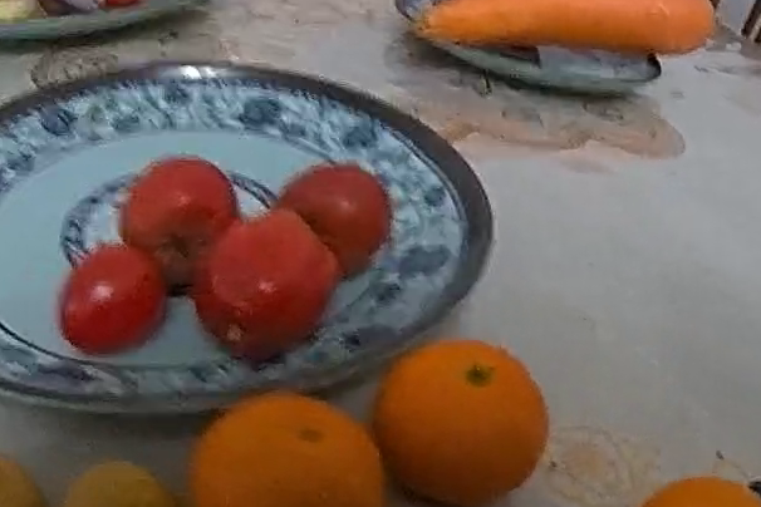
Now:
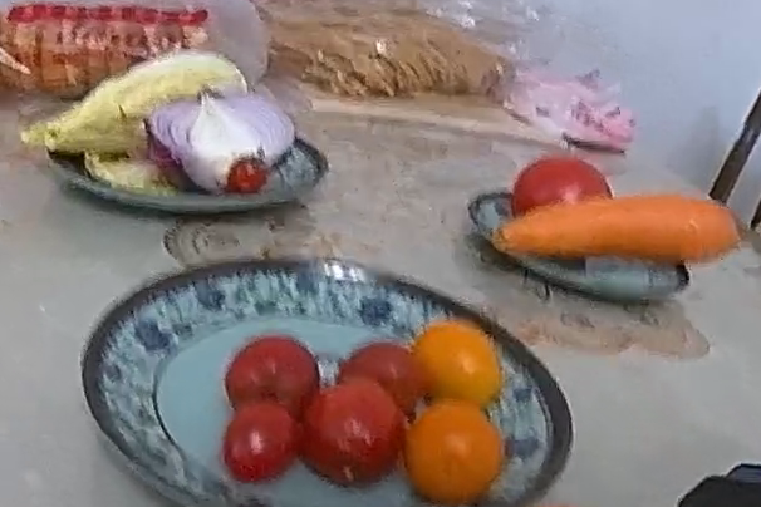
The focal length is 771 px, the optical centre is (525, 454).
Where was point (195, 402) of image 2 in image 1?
[24, 249]
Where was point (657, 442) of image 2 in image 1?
[615, 251]
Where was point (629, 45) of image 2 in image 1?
out of view
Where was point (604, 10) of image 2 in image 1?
out of view
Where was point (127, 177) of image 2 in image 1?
out of view
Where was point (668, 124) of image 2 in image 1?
out of view
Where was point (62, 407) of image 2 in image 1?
out of view
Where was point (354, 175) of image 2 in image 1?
out of view
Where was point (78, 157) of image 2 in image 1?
out of view
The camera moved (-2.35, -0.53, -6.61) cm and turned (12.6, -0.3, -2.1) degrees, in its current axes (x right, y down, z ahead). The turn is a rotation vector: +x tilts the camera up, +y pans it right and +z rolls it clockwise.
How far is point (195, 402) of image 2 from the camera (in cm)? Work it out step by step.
In image 1: (24, 249)
Lens distortion: too large to triangulate
Depth ~ 24.8 cm
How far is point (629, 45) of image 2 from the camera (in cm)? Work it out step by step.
In image 1: out of view, so can't triangulate
Depth ~ 137.1 cm
